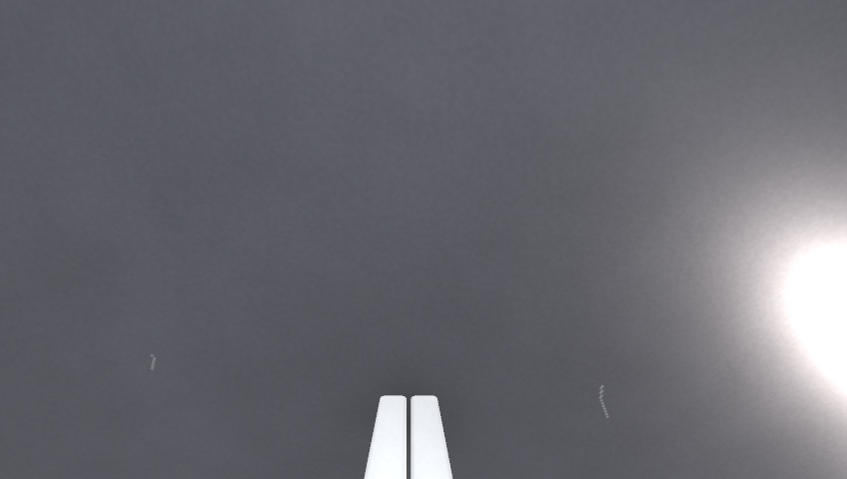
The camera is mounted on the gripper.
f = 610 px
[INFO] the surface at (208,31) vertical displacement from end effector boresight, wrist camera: Up 7 cm.
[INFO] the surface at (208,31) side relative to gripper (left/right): Left.
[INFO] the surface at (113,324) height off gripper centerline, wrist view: Up 2 cm.
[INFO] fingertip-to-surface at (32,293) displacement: Left 6 cm; up 3 cm; forward 1 cm.
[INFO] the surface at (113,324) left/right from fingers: Left 5 cm.
